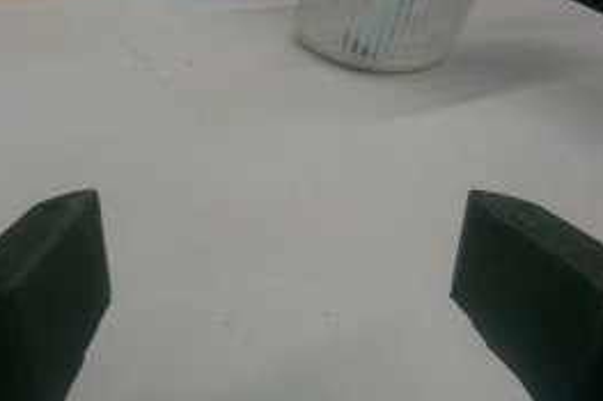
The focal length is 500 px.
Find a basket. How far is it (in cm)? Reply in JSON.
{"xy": [386, 24], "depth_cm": 32.5}
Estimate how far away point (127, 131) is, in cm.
26.1
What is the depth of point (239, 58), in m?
0.341
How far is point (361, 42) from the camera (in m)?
0.337
